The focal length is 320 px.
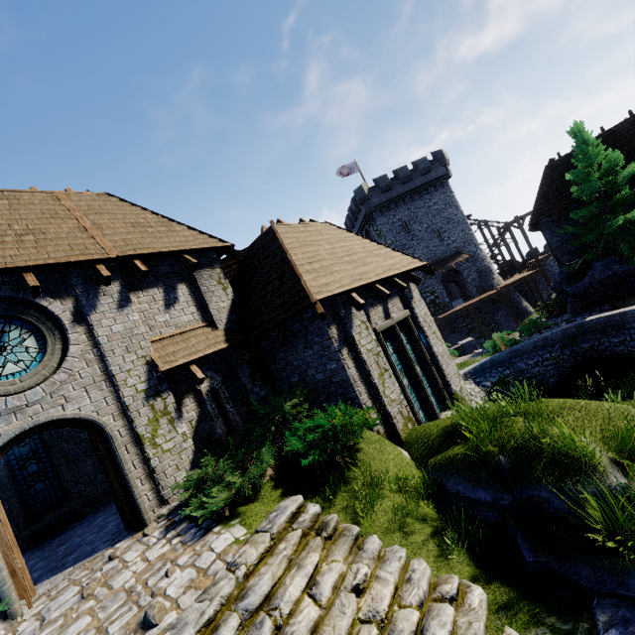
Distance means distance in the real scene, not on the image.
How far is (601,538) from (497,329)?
3534 cm

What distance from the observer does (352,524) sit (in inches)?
219

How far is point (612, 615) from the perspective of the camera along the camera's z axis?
3.71 m

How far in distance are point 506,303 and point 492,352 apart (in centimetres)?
1974

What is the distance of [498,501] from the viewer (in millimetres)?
5137

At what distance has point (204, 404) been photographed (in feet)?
27.3

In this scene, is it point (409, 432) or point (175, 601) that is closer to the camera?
point (175, 601)

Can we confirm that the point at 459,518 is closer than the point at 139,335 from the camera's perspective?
Yes

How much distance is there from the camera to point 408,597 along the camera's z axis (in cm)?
425

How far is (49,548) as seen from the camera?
27.5ft

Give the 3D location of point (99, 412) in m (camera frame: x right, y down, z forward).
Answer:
(-4.66, 2.03, 6.80)

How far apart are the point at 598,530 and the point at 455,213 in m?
38.2

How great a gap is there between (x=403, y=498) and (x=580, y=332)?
13718mm

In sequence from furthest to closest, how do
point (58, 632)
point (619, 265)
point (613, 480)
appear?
point (619, 265) > point (58, 632) > point (613, 480)

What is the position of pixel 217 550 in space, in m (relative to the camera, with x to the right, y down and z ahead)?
(-1.58, 3.69, 5.04)

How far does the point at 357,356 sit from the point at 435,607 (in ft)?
16.9

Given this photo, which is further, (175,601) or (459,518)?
(459,518)

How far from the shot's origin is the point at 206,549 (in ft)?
16.8

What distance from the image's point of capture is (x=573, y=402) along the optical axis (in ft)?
19.4

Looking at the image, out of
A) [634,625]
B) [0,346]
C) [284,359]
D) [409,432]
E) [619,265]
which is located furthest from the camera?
[619,265]

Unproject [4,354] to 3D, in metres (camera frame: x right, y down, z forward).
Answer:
(-6.22, 0.74, 6.30)

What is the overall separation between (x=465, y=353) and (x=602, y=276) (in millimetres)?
9318

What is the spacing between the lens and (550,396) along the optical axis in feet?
46.2
